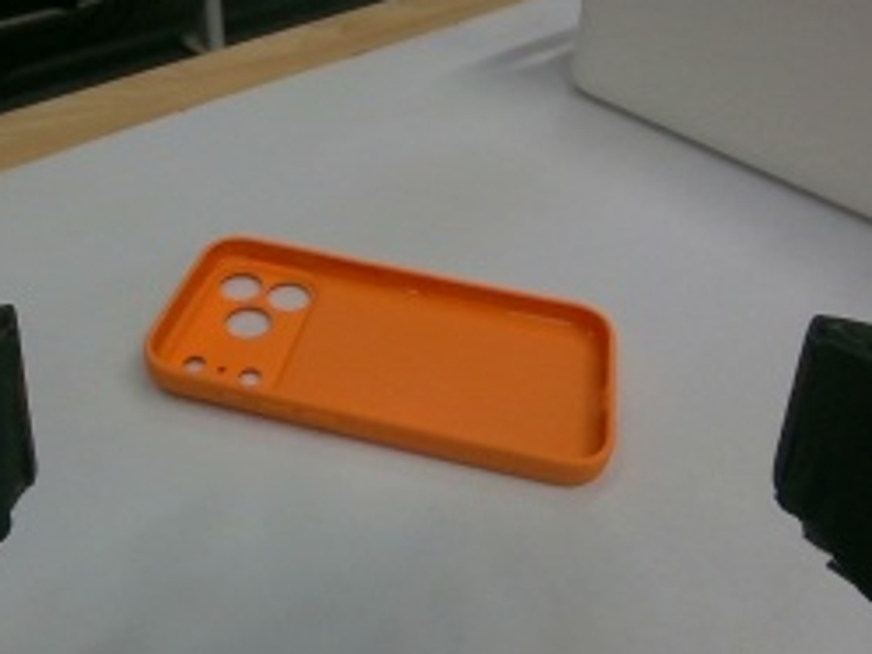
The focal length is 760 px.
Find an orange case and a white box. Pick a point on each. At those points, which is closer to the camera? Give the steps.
Orange case: at (443, 368), depth ≈ 26.2 cm
White box: at (831, 36), depth ≈ 30.3 cm
Comparison: 26.2 < 30.3
Closer to the camera: orange case
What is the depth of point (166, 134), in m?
0.385
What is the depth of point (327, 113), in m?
0.400
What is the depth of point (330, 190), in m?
0.346
